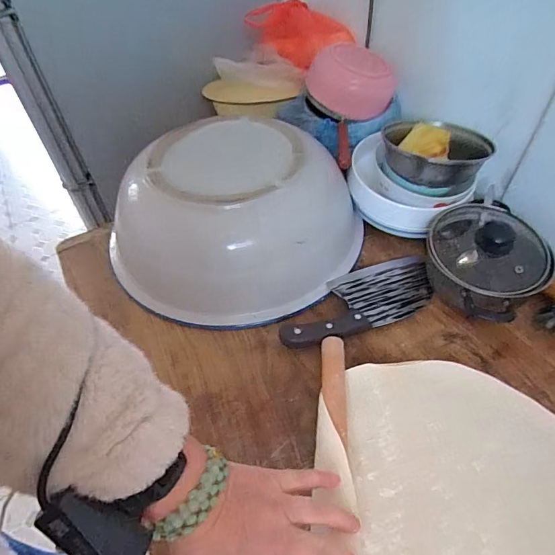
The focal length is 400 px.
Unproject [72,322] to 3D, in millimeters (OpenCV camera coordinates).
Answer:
(-134, 29, 261)

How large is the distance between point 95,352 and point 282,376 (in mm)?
246

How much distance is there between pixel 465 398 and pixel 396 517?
5.64 inches

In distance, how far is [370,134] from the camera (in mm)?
647

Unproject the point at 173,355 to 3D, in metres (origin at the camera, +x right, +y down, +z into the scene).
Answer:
(-0.132, 0.098, 0.508)

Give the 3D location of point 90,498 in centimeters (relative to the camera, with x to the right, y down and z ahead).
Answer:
(-12.0, 14.2, 25.7)

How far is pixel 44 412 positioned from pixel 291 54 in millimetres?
753

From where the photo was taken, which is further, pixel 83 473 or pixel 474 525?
pixel 474 525

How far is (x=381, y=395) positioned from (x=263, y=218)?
24.6 centimetres

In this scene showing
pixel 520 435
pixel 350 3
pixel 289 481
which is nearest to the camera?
pixel 289 481

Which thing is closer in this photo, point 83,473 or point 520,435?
point 83,473

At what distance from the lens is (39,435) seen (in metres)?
0.24

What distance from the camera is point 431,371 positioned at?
45.1 cm

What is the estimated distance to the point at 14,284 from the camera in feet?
0.78

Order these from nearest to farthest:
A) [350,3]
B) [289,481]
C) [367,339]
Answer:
[289,481], [367,339], [350,3]

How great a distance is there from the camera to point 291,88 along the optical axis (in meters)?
0.72

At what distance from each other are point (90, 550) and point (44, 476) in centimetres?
5.5

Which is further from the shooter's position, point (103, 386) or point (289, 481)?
point (289, 481)

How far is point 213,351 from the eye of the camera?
0.50 m

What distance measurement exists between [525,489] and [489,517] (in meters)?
0.04

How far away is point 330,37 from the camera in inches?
27.33

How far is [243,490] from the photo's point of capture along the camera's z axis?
323mm

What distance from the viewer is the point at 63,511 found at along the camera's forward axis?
24.5 centimetres
